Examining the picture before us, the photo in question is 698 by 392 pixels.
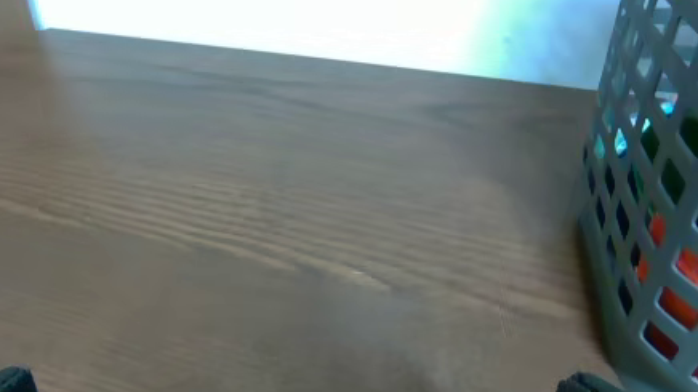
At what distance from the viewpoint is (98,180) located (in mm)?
402

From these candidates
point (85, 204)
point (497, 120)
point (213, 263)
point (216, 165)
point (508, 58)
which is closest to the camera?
point (213, 263)

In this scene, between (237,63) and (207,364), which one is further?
(237,63)

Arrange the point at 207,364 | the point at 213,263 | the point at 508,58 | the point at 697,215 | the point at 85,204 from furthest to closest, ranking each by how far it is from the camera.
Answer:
1. the point at 508,58
2. the point at 85,204
3. the point at 213,263
4. the point at 207,364
5. the point at 697,215

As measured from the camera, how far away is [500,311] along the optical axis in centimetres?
31.9

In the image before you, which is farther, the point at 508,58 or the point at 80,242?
the point at 508,58

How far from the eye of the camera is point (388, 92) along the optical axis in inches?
22.00

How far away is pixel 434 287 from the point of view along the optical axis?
0.331 metres

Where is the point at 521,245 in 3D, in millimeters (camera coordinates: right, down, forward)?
(118, 35, 370)

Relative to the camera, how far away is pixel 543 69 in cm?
58.7

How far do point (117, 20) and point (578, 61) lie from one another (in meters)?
0.552

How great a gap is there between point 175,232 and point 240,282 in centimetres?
7.1

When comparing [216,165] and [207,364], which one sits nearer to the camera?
[207,364]

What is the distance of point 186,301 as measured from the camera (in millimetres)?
307

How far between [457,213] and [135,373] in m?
0.247

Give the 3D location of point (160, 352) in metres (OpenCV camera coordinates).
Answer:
(-0.104, 0.087, 0.276)

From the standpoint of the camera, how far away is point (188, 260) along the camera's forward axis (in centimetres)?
33.6

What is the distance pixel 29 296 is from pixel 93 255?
4.8 cm

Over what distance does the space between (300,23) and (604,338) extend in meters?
0.461

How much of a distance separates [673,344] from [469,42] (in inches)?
16.27

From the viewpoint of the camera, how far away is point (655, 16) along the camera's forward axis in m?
0.284

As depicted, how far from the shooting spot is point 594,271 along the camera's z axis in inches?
13.11

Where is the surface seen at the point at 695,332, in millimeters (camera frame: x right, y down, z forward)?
(142, 56, 224)
